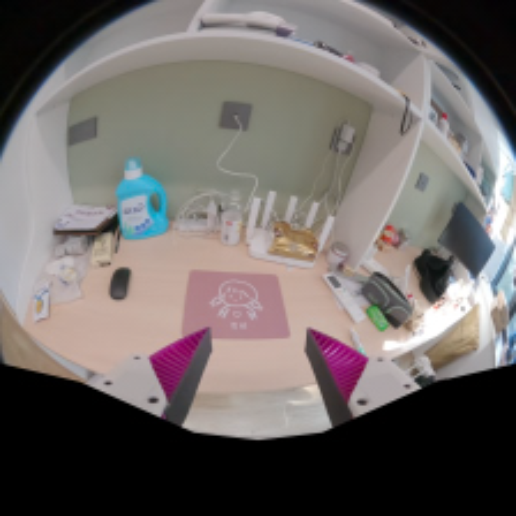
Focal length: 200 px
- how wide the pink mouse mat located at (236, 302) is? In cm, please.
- About 26.1cm, judging by the image.
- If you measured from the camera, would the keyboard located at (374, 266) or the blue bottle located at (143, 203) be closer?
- That would be the blue bottle.
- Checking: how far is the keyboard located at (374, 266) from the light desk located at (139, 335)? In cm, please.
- Straight line: 84.0cm.
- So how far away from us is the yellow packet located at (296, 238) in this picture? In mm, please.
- Looks like 622mm.
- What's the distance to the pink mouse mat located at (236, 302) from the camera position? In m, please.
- I'd say 0.513m.
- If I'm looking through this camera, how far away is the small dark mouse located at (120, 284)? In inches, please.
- 17.5in or so.
